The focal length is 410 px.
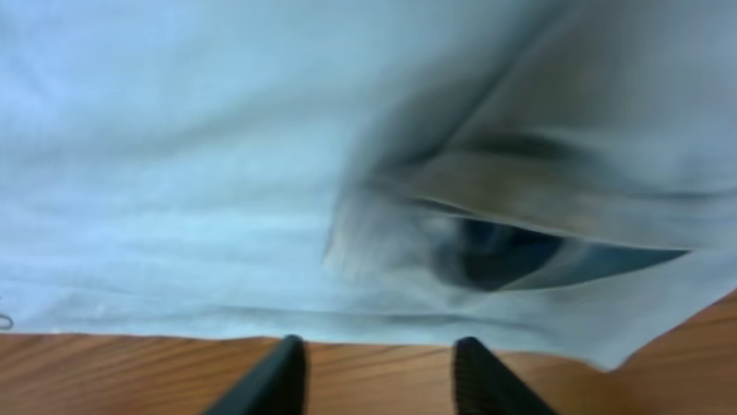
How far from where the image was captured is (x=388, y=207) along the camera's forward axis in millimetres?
168

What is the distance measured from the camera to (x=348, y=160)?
16.3cm

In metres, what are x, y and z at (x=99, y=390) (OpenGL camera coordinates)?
(-0.180, -0.123, -0.276)

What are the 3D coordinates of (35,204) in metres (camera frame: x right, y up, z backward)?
(-0.168, 0.001, -0.209)

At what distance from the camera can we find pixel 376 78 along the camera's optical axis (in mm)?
147

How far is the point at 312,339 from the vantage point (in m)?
0.214

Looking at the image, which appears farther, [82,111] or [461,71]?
[82,111]

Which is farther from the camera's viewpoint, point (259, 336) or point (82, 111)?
point (259, 336)

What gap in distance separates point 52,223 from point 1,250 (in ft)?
0.151

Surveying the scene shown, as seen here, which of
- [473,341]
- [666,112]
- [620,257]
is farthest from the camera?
[620,257]

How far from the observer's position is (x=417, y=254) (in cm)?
17.5

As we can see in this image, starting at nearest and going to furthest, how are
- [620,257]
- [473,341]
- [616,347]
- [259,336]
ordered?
1. [473,341]
2. [620,257]
3. [616,347]
4. [259,336]

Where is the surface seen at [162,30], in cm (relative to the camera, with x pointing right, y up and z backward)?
(-7.7, 6.6, -15.5)

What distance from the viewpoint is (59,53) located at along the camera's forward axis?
16.8 cm

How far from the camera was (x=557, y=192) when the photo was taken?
5.87 inches

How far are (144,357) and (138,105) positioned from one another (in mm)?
160

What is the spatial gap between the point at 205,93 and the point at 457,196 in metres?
0.107

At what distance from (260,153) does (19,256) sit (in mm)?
167

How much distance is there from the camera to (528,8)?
127 millimetres

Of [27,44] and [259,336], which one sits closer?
[27,44]

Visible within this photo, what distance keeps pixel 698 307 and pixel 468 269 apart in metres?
0.093

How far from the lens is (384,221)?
172mm

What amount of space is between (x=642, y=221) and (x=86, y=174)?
0.783 feet
